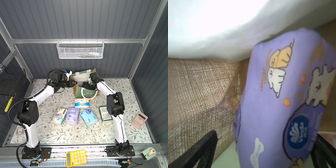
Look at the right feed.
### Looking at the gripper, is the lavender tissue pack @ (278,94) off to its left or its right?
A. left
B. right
B.

